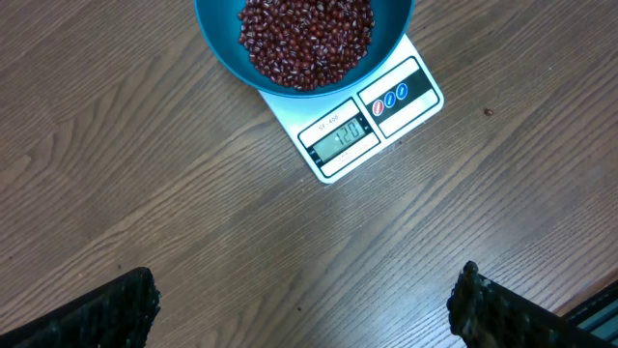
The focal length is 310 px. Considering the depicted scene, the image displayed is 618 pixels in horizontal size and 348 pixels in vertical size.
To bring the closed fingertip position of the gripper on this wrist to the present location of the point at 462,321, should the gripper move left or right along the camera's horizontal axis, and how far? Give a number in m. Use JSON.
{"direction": "right", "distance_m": 0.047}

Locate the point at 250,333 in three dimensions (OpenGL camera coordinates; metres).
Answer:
(-0.067, -0.178, -0.352)

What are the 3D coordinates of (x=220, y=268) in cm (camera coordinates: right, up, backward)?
(-10.0, -10.4, -35.0)

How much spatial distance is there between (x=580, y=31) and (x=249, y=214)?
40.2 cm

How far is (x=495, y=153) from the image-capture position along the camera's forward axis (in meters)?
0.334

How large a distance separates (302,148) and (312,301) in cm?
16.9

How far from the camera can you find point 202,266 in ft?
1.149

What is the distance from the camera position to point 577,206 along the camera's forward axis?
333 millimetres

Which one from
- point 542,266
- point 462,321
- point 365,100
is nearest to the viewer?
point 462,321

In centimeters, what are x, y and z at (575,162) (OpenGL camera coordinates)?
(28.3, 1.3, -33.2)

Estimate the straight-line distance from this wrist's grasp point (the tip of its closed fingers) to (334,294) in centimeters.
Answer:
27.1

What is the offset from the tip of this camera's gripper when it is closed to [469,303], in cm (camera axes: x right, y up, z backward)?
(4.7, -0.3, 0.5)

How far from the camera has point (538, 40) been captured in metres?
0.328

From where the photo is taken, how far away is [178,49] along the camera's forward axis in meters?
0.342

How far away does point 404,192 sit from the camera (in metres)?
0.339

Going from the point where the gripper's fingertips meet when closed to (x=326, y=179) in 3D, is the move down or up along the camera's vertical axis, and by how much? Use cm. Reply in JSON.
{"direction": "up", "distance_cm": 2.9}

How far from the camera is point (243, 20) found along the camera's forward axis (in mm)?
290

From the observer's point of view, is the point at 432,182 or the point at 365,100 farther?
the point at 432,182

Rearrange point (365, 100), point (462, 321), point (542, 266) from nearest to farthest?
point (462, 321)
point (365, 100)
point (542, 266)

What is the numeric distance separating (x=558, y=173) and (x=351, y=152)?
225mm

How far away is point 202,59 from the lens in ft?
1.119

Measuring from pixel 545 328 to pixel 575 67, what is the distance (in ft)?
1.252

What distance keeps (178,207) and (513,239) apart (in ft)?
1.210

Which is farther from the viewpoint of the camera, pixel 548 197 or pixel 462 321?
pixel 548 197

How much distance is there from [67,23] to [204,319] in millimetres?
364

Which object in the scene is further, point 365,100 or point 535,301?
point 535,301

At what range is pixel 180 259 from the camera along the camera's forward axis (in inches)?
13.80
